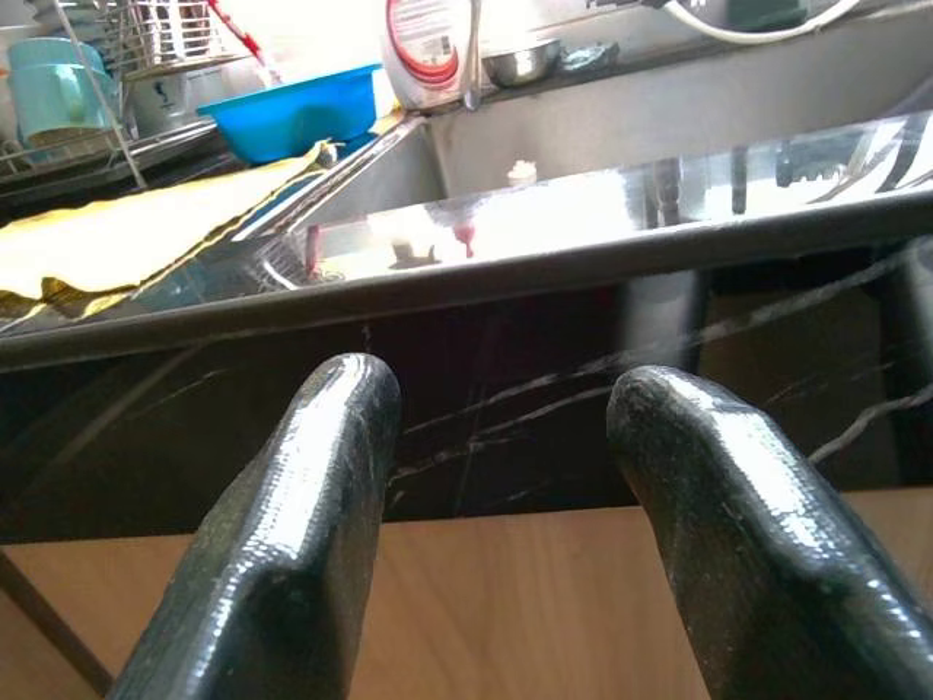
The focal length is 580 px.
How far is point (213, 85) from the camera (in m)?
0.652
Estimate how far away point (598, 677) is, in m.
0.321
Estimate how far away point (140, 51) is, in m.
0.552
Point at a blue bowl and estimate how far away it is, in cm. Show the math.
Location: (270, 124)
Edge pixels: (225, 135), (373, 102)
Span in pixels = √((373 - 225)² + (135 - 102)²) = 152 px
True span ≈ 13.4 cm
Depth = focal length × true span / span in pixels = 580 × 13.4 / 152 = 51.1 cm
